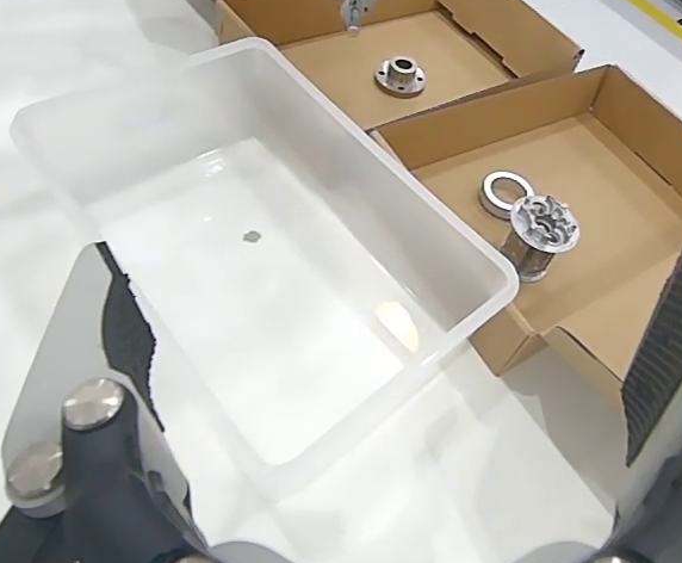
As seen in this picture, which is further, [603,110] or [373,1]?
[603,110]

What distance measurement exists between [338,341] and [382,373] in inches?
1.50

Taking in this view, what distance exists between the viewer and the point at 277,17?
0.584 meters

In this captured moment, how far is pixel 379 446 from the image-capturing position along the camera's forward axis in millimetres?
385

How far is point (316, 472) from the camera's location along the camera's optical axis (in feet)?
1.229

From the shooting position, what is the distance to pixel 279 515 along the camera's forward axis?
0.361 m

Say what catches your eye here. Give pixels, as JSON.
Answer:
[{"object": "clear plastic bin", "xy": [255, 235]}]

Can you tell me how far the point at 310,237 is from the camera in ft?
1.523

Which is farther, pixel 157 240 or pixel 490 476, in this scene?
pixel 157 240

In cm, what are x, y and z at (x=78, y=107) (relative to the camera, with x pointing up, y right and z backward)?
(12.2, -18.9, -42.8)

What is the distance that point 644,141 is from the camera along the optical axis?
56.2 centimetres

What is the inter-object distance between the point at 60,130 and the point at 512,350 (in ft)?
1.166

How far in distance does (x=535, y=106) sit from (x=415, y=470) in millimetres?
369

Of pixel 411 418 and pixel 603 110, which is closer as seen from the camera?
pixel 411 418

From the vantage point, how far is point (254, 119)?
514 mm

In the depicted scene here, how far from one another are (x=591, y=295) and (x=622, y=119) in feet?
0.785

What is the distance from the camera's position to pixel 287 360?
414 mm

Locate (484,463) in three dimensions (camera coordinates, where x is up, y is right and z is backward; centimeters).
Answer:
(-11.7, 9.1, -38.3)
